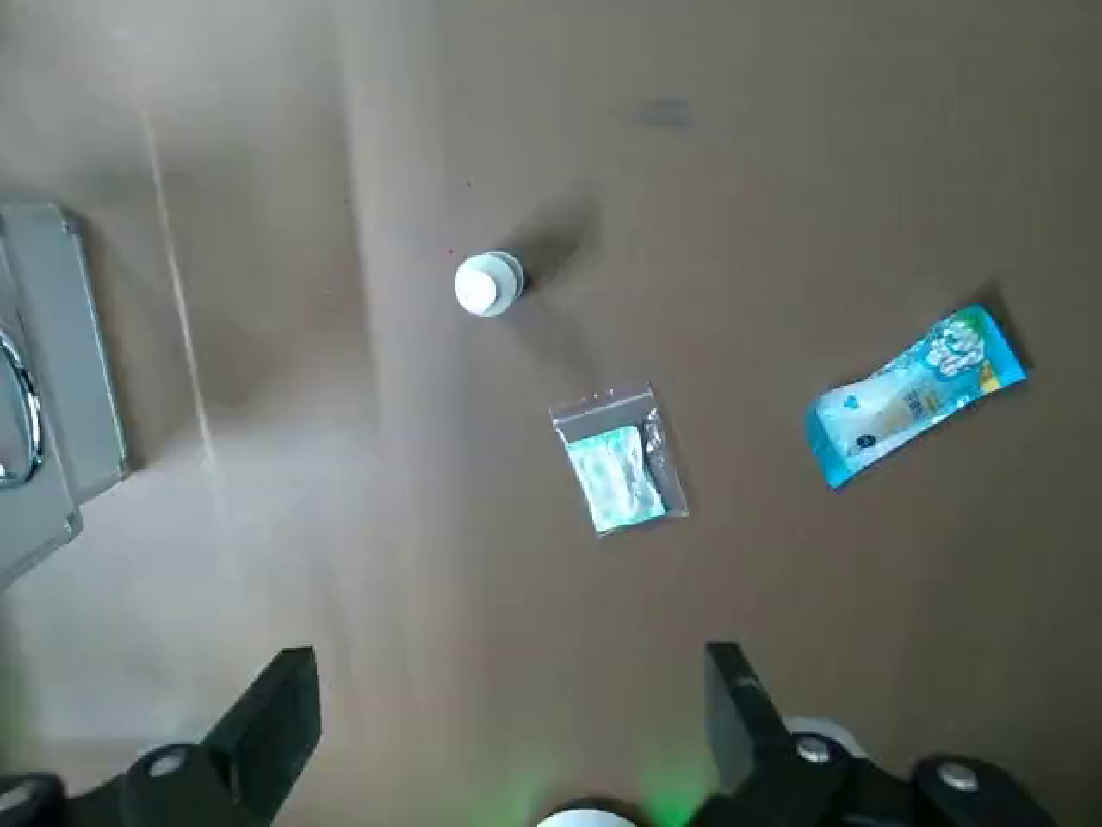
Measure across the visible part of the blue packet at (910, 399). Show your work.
True span ≈ 6.6 cm
Endpoints: (889, 362), (927, 428)
Span in the image = √((927 - 889)² + (428 - 362)²) = 76 px
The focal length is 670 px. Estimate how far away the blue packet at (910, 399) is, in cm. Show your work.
Depth = focal length · true span / span in the image = 670 · 6.6 / 76 = 58.2 cm
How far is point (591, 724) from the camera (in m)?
0.674
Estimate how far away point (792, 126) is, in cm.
50.3
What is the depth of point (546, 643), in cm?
65.0
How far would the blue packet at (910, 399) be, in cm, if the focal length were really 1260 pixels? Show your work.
Depth = focal length · true span / span in the image = 1260 · 6.6 / 76 = 109.4 cm
